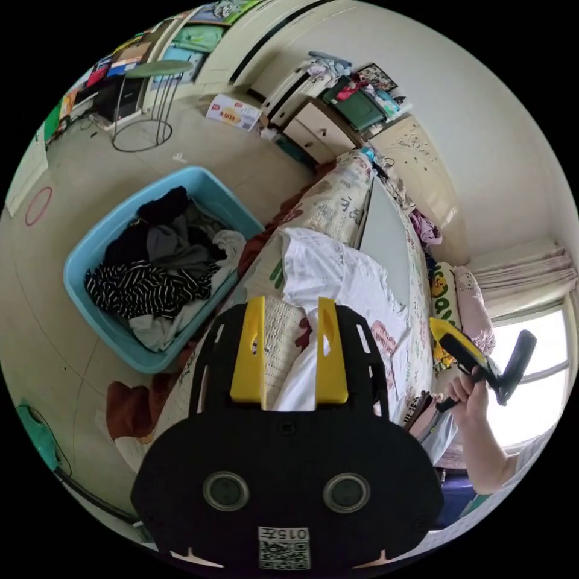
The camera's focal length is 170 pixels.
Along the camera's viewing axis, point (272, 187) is 1033 mm out.
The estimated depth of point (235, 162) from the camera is 894 mm.
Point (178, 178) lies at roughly 421 mm from the camera.
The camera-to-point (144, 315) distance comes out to 398 mm.
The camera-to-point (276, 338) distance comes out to 281 mm.
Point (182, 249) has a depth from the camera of 478 mm.
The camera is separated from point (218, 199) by 540 mm.
